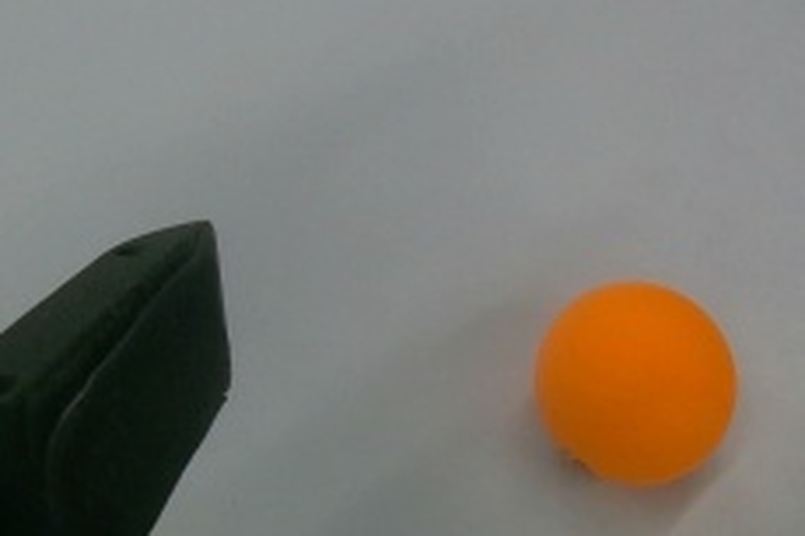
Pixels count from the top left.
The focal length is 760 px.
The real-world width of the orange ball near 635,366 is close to 0.04 m.
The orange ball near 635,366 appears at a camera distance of 0.14 m.
